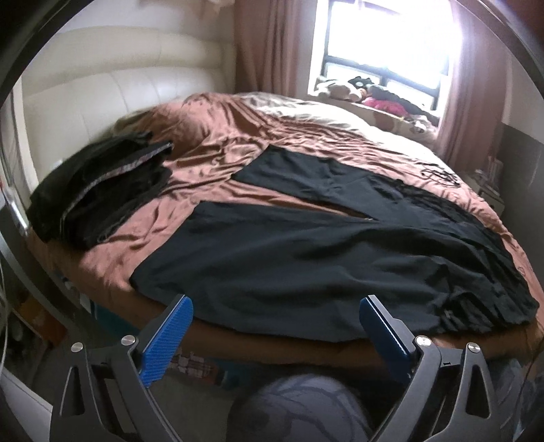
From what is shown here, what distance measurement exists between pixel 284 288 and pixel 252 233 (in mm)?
119

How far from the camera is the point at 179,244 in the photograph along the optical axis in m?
0.29

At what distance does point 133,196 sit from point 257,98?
3.321 ft

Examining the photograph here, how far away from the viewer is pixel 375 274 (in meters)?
0.27

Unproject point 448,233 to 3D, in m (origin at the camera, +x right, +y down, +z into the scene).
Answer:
(0.420, -0.006, 0.369)

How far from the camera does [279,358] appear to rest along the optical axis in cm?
19.4

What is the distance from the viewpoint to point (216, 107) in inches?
29.68

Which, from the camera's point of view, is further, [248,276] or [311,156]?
[311,156]

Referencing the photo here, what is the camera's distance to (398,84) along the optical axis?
158.7cm

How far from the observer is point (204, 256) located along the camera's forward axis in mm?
275

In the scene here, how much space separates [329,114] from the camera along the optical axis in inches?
41.49

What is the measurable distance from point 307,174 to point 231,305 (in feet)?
1.39

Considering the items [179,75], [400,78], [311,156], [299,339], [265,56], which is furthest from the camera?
[400,78]

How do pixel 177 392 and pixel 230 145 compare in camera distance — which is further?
pixel 230 145

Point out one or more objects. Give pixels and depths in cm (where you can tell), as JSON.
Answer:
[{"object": "headboard", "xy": [85, 92]}, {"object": "black pants", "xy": [306, 258], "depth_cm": 29.1}]

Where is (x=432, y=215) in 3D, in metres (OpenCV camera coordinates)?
(0.443, -0.056, 0.456)

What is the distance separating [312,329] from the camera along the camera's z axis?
0.20 meters

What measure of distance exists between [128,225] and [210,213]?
165 millimetres
